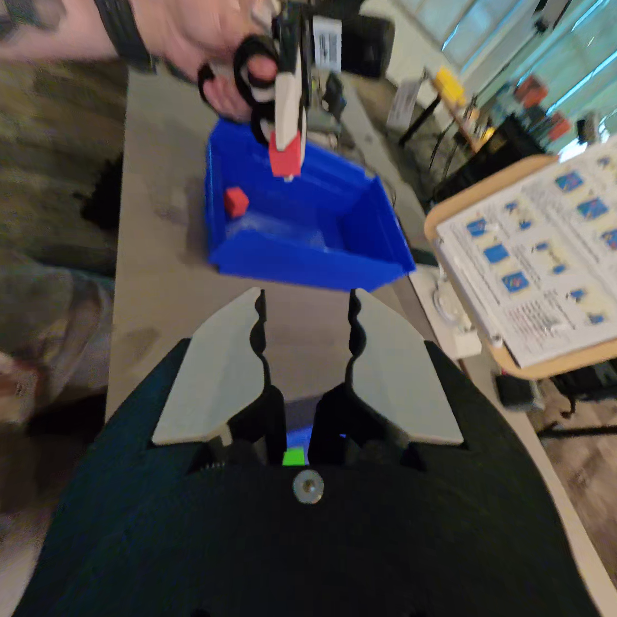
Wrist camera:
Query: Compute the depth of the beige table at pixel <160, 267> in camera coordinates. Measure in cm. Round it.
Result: It's 30 centimetres away.
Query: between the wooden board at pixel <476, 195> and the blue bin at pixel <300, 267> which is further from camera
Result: the wooden board
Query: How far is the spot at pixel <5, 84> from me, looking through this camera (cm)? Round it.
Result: The spot at pixel <5, 84> sits about 105 centimetres away.
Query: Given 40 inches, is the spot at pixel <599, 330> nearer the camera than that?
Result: yes
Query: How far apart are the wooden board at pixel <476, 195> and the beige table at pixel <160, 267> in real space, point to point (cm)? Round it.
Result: Roughly 54 centimetres.
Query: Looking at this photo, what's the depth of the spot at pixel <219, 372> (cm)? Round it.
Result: It's 8 centimetres away.
